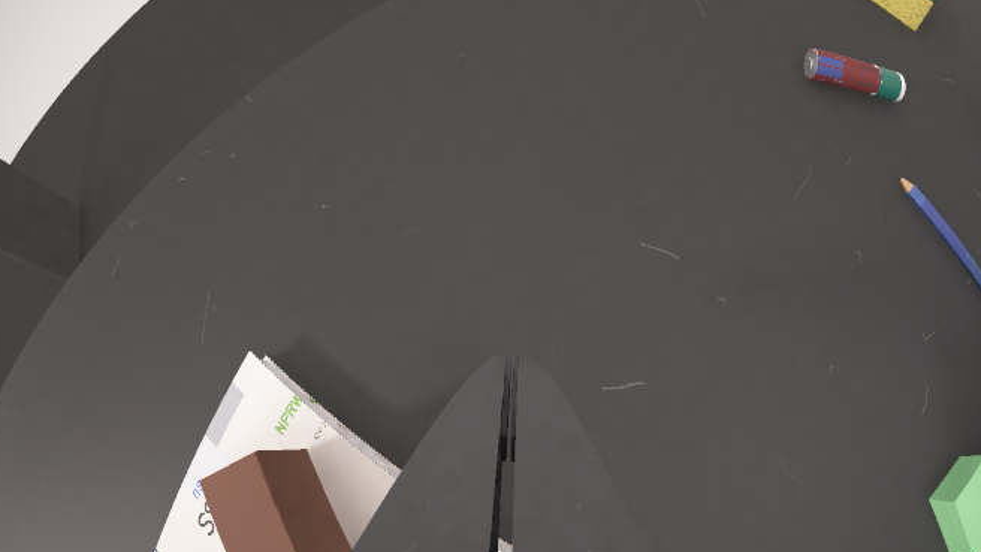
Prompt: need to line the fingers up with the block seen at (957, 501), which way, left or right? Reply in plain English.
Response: Horizontally, the block seen at (957, 501) is offset from the gripper to the right.

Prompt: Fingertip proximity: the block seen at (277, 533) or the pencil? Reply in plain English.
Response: Among the block seen at (277, 533) and the pencil, the end effector's fingertips are closer to the block.

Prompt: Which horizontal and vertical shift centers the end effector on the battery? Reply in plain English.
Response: The horizontal and vertical correction to target the battery is 18.1 cm right and 10.1 cm up.

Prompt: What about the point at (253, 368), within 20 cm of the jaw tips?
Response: yep

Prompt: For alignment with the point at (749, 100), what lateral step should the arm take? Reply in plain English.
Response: Compared with the fingertips, the point at (749, 100) sits off to the side by 11.6 cm right.

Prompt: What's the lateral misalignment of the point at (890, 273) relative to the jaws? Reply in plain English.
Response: The sideways correction needed to align the end effector with the point at (890, 273) is 17.3 cm right.

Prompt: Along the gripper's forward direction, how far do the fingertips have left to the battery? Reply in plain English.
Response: The remaining forward travel before the fingers are even with the battery is 11.0 cm.

